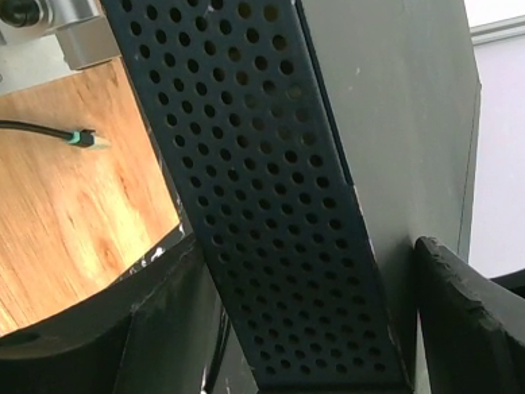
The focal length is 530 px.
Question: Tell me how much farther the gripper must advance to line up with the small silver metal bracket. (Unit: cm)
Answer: 23.7 cm

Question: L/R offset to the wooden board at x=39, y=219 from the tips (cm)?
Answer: 20.9 cm to the left

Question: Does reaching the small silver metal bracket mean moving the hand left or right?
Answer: left

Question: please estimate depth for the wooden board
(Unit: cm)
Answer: 38.6 cm

